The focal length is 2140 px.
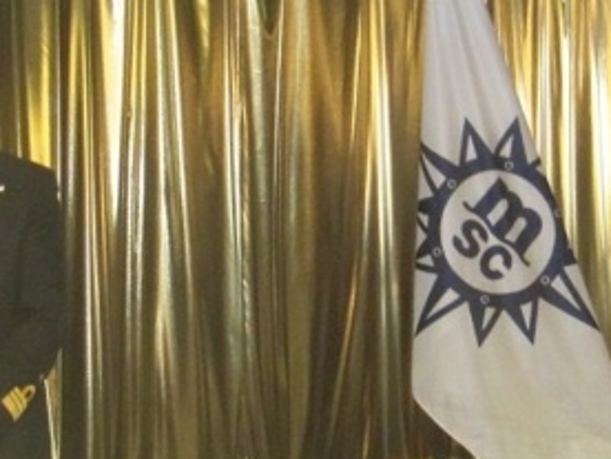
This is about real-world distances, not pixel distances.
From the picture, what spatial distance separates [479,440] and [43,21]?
1814 millimetres

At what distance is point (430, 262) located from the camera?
599cm

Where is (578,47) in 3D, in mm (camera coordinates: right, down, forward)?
(944, -628, 7377)

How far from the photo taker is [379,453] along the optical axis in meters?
6.88

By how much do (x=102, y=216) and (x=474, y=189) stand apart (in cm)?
121

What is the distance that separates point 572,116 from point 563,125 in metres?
0.06

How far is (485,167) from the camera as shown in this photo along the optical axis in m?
6.03

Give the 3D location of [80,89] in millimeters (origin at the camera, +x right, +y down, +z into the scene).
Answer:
(-673, -418, 6503)

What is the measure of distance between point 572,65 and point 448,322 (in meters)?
1.69

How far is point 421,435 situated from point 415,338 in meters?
1.02

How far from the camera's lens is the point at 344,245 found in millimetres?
6821

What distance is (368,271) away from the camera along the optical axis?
6836 mm

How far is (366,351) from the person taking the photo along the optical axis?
6.86 meters

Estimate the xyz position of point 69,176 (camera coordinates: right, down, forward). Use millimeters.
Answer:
(-704, -158, 6468)

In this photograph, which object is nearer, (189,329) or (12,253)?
(12,253)

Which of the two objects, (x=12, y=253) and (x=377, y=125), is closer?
(x=12, y=253)

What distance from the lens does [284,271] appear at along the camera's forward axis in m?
6.75

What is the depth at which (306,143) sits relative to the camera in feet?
22.2

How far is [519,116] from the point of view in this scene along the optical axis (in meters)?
6.06

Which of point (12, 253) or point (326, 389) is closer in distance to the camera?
point (12, 253)

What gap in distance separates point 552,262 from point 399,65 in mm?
1152
